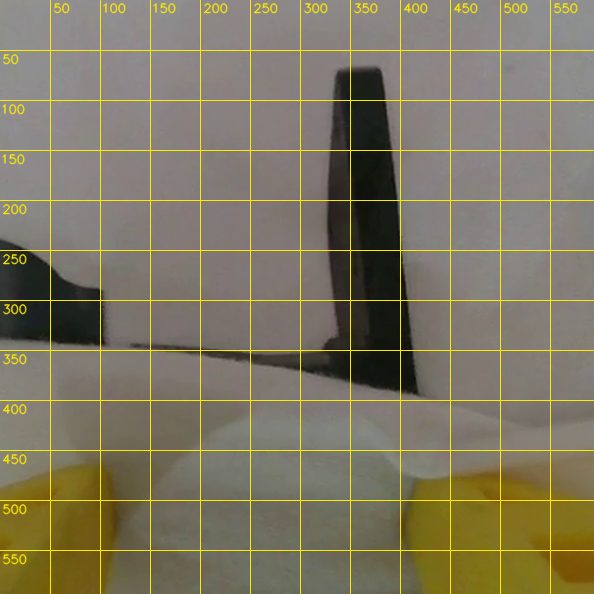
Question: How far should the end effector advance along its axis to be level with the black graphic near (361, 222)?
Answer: 0.9 cm more.

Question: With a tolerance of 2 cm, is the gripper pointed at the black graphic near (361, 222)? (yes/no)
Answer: no

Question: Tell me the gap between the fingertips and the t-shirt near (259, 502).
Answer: 0.5 cm in a straight line.

